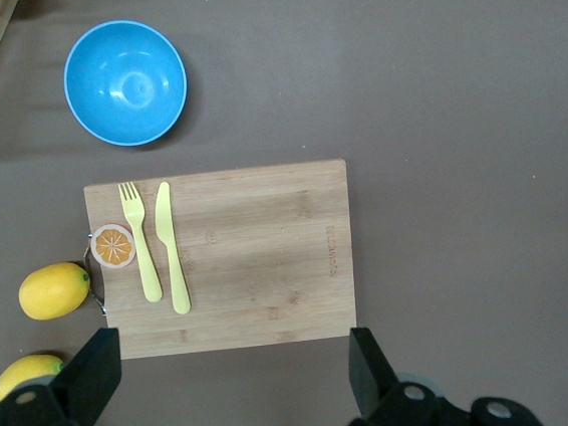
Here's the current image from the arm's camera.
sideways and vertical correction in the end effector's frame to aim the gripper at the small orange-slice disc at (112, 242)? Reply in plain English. The in-plane displacement from the gripper axis to the small orange-slice disc at (112, 242) amounts to 17.6 centimeters to the left and 3.3 centimeters down.
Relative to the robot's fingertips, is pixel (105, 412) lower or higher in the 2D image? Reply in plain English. Pixel (105, 412) is lower in the 2D image.
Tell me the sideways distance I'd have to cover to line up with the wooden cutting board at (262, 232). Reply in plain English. The left/right gap between the gripper fingers and the wooden cutting board at (262, 232) measures 1.3 centimeters to the right.
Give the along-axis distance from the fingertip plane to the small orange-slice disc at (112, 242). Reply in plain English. Along the gripper's pointing direction, the small orange-slice disc at (112, 242) lies ahead of the fingertips by 32.3 centimeters.
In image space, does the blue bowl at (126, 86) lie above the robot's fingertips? Yes.
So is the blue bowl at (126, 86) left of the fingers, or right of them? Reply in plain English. Compared with the jaws, the blue bowl at (126, 86) is off to the left.
